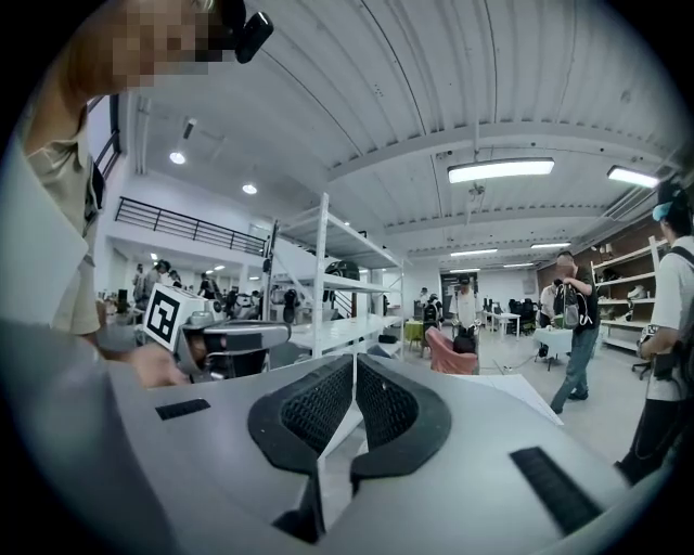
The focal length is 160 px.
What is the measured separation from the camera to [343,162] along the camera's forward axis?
70.91 inches

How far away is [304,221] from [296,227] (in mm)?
119

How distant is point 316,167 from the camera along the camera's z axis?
5.943 feet

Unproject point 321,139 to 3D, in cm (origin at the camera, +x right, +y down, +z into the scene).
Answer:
(-34.3, -147.7, 145.5)

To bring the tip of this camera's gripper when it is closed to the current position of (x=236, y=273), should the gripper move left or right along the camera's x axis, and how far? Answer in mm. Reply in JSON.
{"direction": "left", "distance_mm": 5139}

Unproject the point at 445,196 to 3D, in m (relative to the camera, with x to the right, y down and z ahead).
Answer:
(1.500, -1.287, 2.318)

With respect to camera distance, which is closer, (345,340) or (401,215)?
(345,340)

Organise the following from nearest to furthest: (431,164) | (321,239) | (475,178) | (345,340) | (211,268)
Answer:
(321,239) < (345,340) < (475,178) < (431,164) < (211,268)

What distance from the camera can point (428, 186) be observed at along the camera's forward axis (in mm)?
2156

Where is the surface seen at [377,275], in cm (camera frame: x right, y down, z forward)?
(46.3, 0.9, 303.4)

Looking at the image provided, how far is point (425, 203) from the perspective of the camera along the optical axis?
2.587 meters

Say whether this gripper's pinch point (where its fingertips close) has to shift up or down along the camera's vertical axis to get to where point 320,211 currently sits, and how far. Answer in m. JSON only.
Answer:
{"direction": "up", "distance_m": 0.477}

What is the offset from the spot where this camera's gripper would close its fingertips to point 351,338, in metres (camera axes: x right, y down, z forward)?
(-0.003, 0.442, 1.122)

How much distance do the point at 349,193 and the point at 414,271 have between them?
4768 mm

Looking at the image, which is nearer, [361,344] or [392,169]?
[392,169]

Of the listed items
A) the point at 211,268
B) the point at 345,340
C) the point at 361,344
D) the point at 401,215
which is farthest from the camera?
the point at 211,268

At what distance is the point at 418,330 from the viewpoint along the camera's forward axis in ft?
12.594

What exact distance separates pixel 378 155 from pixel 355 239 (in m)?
1.004

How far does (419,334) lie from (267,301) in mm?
3722

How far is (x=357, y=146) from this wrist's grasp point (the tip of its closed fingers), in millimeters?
2091

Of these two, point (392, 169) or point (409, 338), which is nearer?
point (392, 169)

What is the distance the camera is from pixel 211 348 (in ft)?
0.477

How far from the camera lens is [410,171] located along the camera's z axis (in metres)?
1.898

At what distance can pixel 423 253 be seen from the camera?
16.576 ft

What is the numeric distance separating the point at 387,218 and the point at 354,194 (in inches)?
40.32

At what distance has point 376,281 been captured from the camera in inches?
119.14

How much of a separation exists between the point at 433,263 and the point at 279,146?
610.8 centimetres
